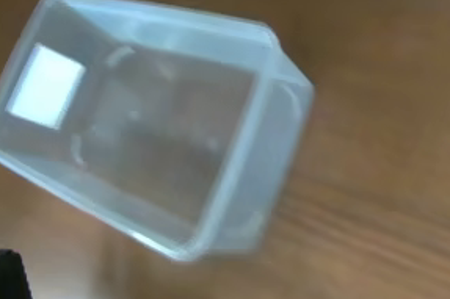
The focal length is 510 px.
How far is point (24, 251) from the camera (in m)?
0.578
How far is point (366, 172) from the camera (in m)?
0.418
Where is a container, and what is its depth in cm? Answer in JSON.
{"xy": [148, 110], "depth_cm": 56.4}
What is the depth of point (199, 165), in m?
0.502
